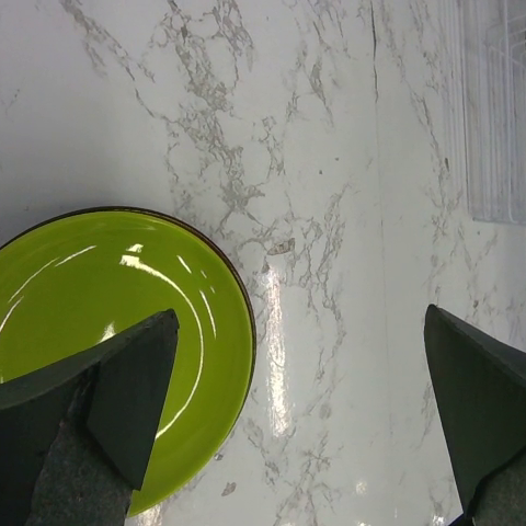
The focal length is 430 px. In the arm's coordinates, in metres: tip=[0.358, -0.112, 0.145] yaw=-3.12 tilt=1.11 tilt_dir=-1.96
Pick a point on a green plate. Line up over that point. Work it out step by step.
Green plate: pixel (89, 273)
Going straight down, the gripper lands at: (158, 311)
Error right in the picture ≈ -0.042 m
Error up in the picture ≈ 0.020 m
Picture right, in the arm's axes = (cos(yaw), sin(yaw)) = (cos(-3.12), sin(-3.12)) = (-1.000, -0.022)
Picture up, in the arm's axes = (-sin(yaw), cos(yaw)) = (0.022, -1.000)
Move = error right * picture right + error up * picture up = -0.042 * (-1.000, -0.022) + 0.020 * (0.022, -1.000) = (0.042, -0.019) m
Target = tip + move = (0.358, -0.112) + (0.042, -0.019) = (0.400, -0.131) m
Length of the move = sqrt(0.042^2 + (-0.019)^2) = 0.046 m
Lined up already (within 0.02 m)? 0.046 >= 0.02, so no
